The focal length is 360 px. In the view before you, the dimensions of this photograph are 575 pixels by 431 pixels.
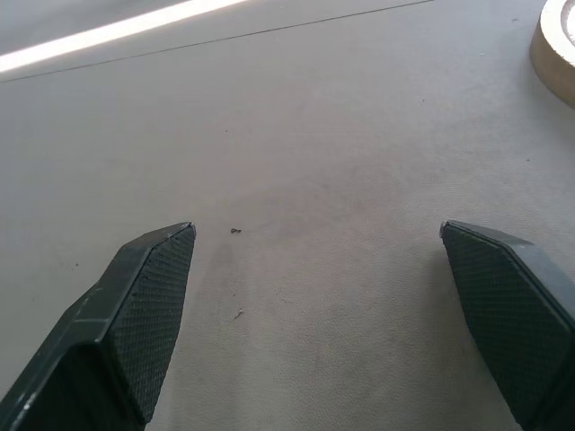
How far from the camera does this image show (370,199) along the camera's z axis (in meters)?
0.117

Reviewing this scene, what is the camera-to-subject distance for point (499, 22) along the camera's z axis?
0.152m

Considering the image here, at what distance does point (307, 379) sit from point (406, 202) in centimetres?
6.2

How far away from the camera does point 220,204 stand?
127 mm

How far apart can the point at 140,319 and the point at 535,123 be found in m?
0.137

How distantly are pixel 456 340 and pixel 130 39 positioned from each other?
23.0 cm

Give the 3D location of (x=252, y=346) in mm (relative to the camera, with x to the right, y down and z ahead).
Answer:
(-10, 36, 97)

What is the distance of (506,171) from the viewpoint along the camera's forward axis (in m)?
0.113

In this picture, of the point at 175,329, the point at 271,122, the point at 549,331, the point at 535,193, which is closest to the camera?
the point at 549,331

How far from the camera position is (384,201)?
0.379 ft

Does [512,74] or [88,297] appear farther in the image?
[512,74]

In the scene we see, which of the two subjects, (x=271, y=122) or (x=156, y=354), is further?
(x=271, y=122)

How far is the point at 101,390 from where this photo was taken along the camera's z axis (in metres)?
0.059

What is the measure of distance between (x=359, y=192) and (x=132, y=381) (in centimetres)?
8.6

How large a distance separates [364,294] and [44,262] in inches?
4.43

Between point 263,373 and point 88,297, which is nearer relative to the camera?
point 88,297

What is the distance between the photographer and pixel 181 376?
9.7 cm

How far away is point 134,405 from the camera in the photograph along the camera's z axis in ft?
0.207

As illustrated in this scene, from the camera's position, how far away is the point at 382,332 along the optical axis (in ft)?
0.306

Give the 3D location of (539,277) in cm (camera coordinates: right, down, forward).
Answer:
(4.6, 1.1, 6.4)

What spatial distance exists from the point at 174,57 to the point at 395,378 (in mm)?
183

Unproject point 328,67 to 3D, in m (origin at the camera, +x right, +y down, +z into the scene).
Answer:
(0.018, -0.066, 0.157)

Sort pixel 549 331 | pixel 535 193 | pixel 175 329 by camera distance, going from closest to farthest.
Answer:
1. pixel 549 331
2. pixel 175 329
3. pixel 535 193
